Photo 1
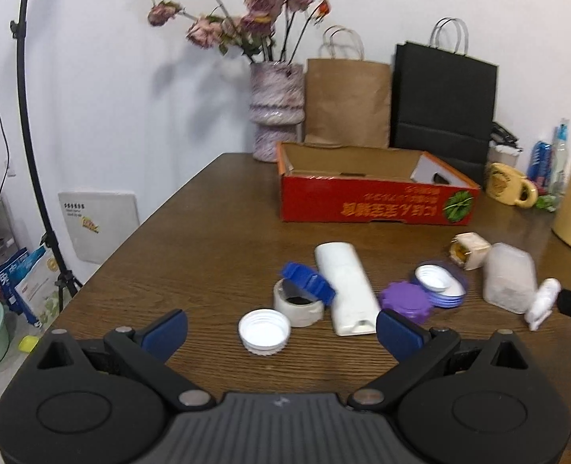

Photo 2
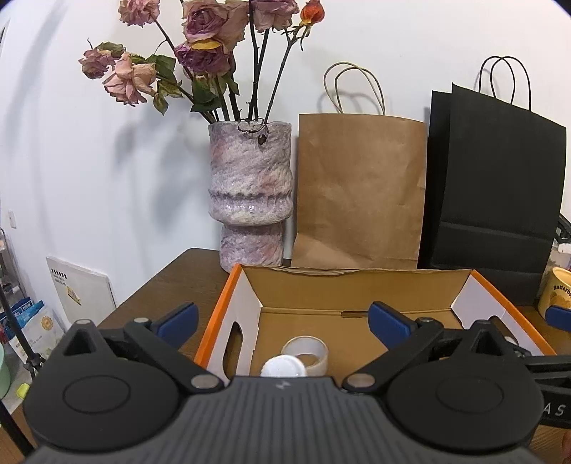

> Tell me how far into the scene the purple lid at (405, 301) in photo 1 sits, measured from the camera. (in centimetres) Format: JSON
{"estimate_cm": 25.9}
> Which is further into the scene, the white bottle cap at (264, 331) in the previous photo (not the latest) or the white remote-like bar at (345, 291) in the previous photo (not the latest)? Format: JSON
{"estimate": "white remote-like bar"}
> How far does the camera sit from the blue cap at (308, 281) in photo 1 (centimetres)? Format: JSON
{"estimate_cm": 24.6}
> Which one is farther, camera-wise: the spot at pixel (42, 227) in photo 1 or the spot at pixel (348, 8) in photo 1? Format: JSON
{"estimate": "spot at pixel (42, 227) in photo 1"}
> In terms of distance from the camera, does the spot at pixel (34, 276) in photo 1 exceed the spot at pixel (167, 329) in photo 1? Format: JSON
{"estimate": true}
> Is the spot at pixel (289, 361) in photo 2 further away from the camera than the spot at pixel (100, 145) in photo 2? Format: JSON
{"estimate": false}
